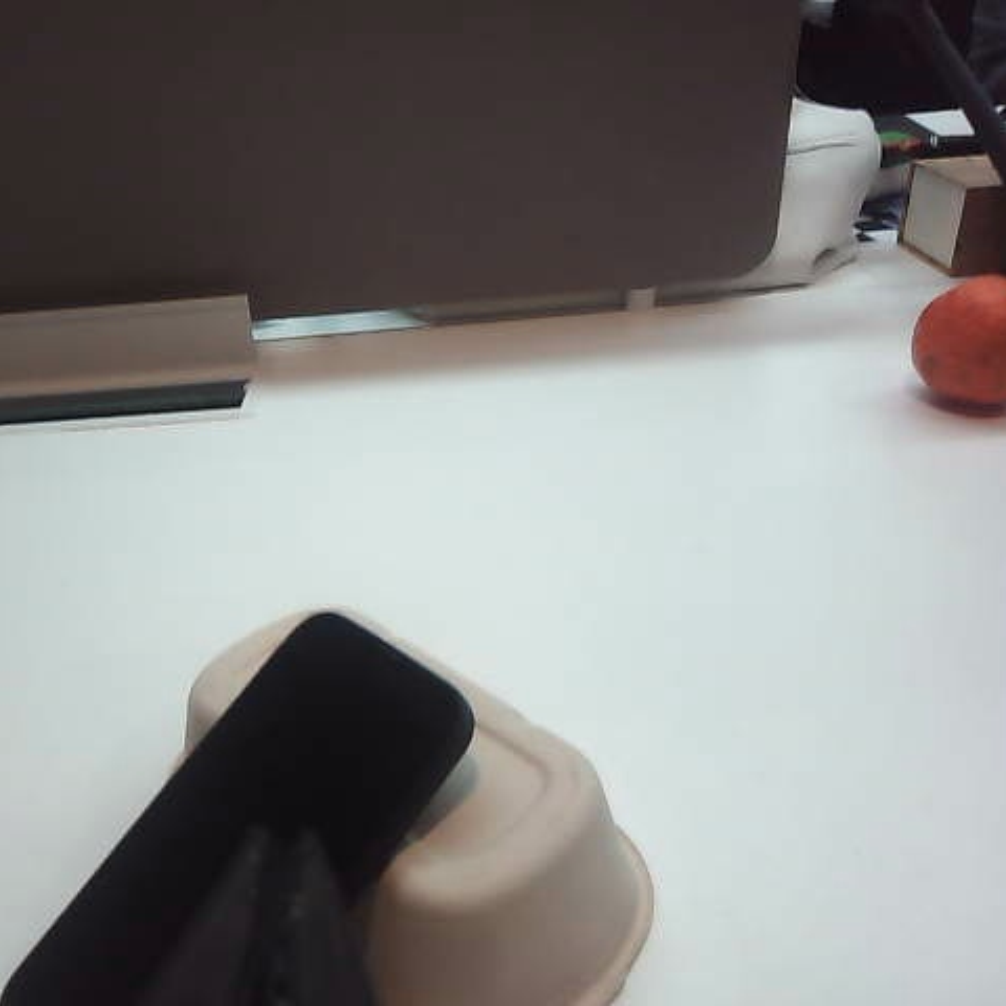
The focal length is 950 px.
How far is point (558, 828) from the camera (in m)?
0.282
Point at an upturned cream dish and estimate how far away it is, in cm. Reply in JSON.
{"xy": [520, 841], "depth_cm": 27.9}
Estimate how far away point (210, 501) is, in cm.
58.5
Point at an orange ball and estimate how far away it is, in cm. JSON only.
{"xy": [975, 342], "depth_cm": 57.0}
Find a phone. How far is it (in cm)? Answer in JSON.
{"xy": [302, 786], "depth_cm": 29.2}
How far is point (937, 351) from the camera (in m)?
0.589
